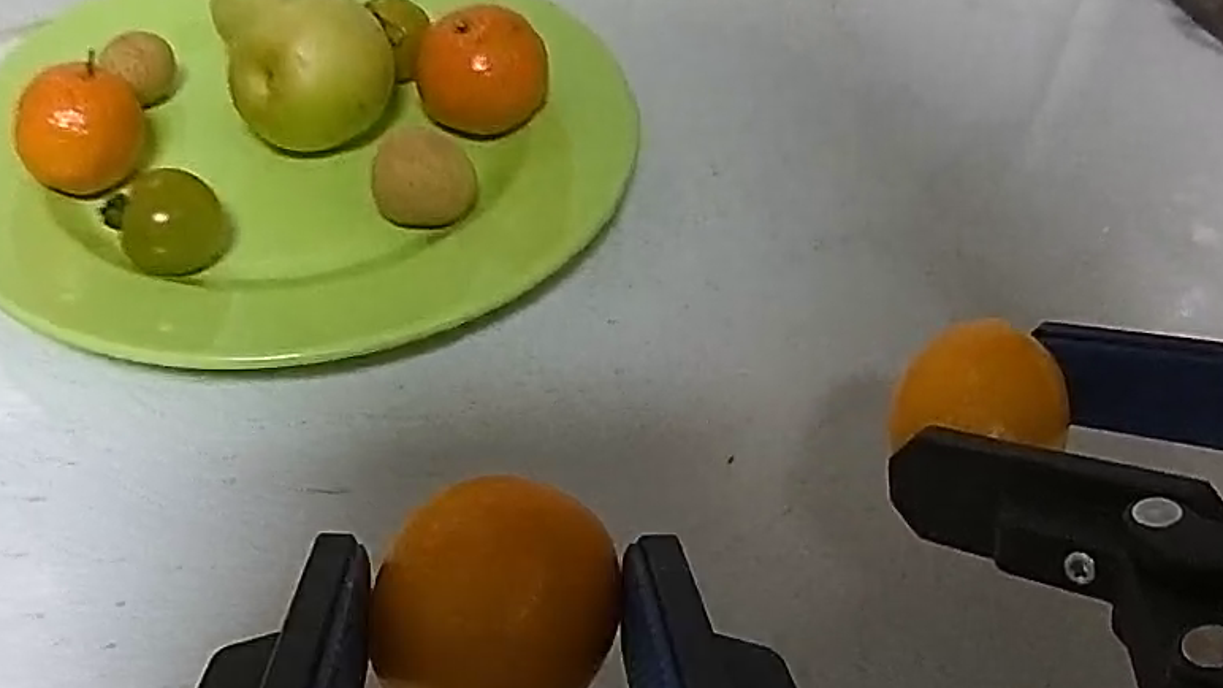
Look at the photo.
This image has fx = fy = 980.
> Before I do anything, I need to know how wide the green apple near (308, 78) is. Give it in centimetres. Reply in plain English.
Measured across, the green apple near (308, 78) comes to 4.9 centimetres.
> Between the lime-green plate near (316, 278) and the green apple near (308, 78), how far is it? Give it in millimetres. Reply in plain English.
The vector from the green apple near (308, 78) to the lime-green plate near (316, 278) has a length of 60 millimetres.
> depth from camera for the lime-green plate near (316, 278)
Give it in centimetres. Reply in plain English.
Measured from the camera, the lime-green plate near (316, 278) is 25.5 centimetres away.
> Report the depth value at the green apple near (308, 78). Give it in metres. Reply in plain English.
In camera coordinates, the green apple near (308, 78) has a depth of 0.270 metres.
